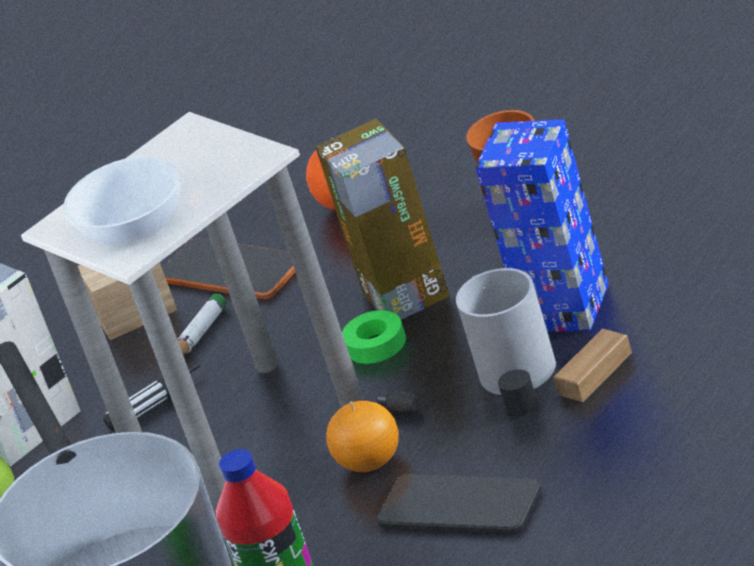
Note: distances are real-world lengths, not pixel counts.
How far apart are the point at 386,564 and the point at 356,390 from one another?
9.94 inches

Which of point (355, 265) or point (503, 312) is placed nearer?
point (503, 312)

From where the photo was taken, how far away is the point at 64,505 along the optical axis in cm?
291.5

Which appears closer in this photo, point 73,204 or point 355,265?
point 73,204

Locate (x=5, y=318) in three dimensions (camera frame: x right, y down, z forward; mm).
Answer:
(-364, 35, 3039)

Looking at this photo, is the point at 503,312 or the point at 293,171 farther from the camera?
the point at 293,171

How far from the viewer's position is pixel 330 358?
9.810 ft

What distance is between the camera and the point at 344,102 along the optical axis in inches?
137.66

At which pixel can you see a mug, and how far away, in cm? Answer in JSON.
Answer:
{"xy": [505, 326], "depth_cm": 292.7}

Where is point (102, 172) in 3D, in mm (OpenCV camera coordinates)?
(-253, -102, 2853)

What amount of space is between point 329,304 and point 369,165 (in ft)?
0.507

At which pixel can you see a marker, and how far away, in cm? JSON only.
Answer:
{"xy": [201, 323], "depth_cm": 318.4}

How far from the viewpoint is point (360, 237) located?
306.6cm

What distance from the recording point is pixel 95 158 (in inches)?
139.33

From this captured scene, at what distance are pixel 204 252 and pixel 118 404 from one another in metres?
0.363

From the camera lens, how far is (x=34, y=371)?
121.35 inches

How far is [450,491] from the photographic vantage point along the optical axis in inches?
112.77

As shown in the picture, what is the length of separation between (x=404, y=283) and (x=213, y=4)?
0.776m

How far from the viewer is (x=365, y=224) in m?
3.054
